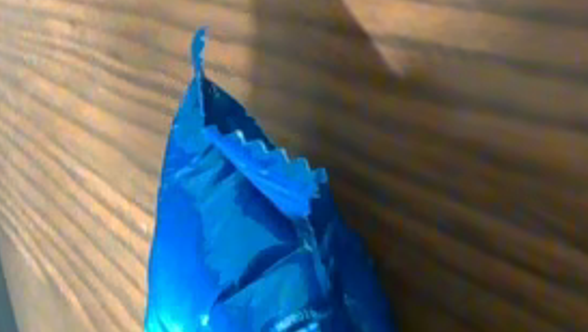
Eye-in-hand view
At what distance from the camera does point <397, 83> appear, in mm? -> About 88mm
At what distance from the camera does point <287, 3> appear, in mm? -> About 102mm
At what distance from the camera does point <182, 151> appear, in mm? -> About 90mm
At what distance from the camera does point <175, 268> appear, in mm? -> About 88mm
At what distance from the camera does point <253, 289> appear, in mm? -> About 78mm
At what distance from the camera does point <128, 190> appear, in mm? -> About 178mm
